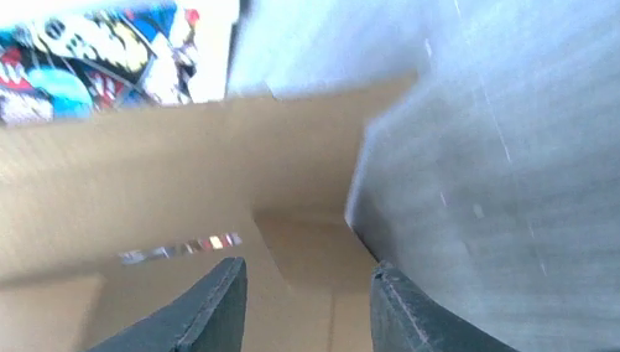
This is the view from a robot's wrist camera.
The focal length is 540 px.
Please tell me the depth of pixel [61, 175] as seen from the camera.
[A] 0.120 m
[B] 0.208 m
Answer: [B] 0.208 m
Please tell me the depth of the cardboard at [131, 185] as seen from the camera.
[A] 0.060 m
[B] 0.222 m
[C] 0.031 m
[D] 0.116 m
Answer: [B] 0.222 m
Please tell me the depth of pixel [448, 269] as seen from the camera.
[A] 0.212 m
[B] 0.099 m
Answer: [A] 0.212 m
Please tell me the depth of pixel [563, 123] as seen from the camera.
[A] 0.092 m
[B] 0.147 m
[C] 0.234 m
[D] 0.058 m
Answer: [B] 0.147 m
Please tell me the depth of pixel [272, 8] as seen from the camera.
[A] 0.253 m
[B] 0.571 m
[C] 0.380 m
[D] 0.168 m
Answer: [C] 0.380 m
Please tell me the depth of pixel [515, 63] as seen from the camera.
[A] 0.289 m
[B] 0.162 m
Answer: [B] 0.162 m
